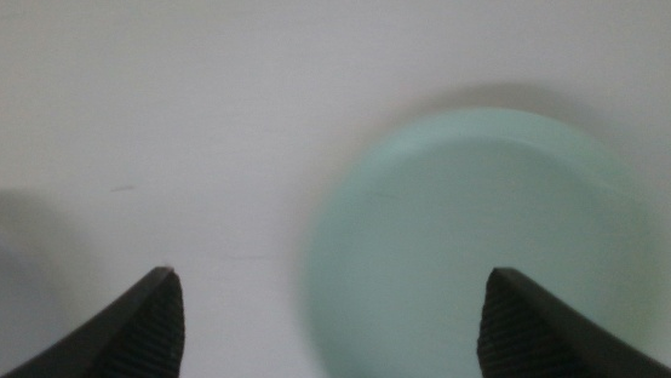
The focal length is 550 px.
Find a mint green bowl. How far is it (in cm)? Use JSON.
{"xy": [479, 239], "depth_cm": 30.0}
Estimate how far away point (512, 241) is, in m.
0.297
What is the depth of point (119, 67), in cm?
36.6
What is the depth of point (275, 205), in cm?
32.7
